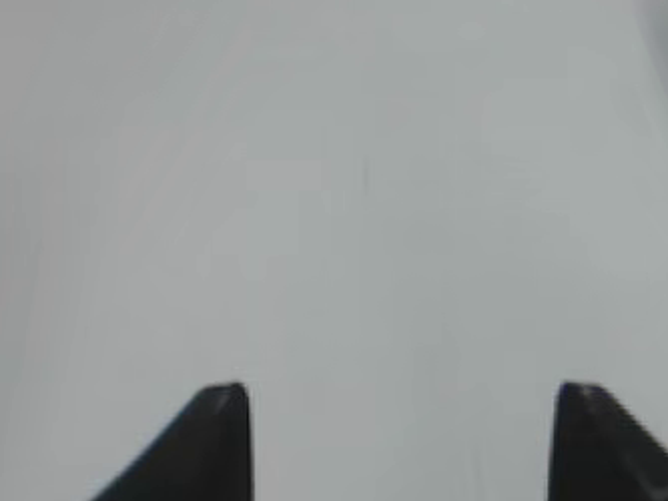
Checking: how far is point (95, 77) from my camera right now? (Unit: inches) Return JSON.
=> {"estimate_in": 21.0}
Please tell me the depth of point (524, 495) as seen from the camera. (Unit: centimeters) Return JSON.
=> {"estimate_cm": 37.3}
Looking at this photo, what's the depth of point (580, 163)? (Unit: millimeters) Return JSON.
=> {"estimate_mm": 474}
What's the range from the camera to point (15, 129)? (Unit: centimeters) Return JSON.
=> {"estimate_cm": 51.3}
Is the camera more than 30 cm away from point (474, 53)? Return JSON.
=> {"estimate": true}
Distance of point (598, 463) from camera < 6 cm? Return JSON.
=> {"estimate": false}
